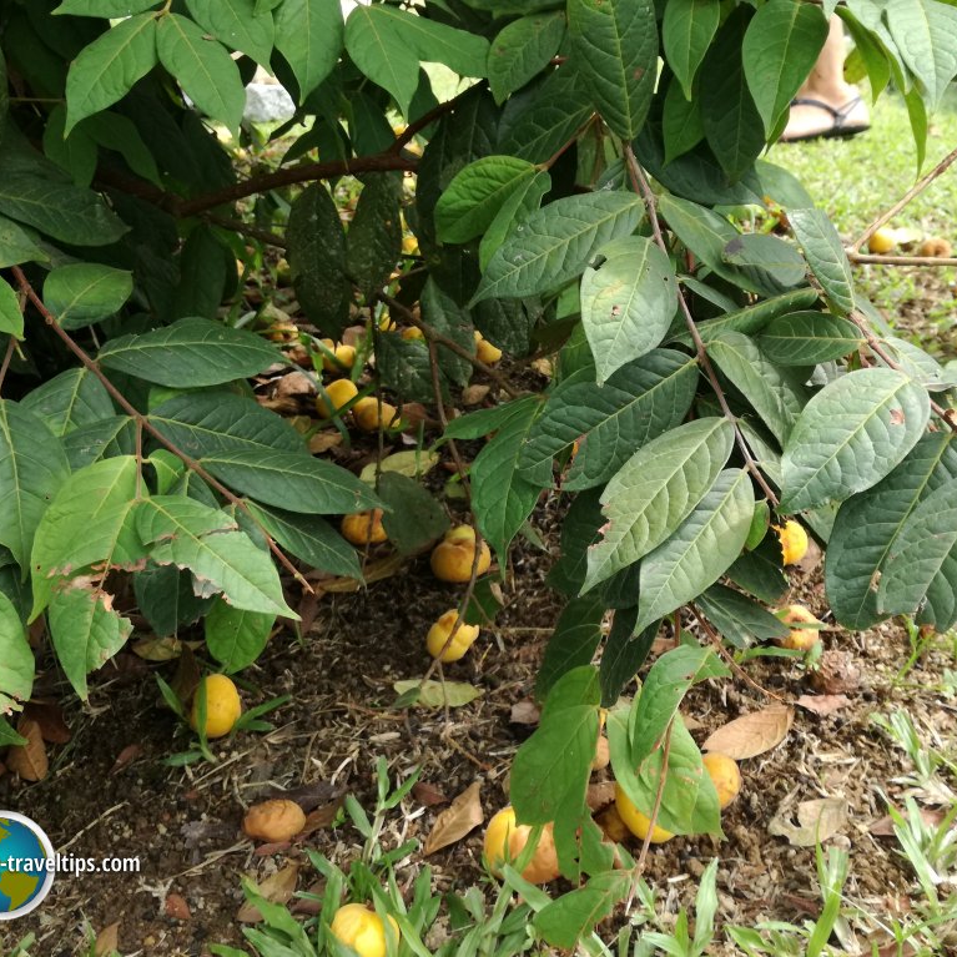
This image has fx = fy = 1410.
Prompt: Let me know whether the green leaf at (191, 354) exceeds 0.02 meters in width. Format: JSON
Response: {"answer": true}

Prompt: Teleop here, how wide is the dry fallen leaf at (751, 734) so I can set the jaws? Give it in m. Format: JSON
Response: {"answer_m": 0.04}

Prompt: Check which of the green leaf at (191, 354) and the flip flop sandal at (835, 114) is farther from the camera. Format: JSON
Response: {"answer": "flip flop sandal"}

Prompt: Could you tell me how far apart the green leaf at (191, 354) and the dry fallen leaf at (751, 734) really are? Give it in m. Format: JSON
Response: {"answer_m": 0.67}

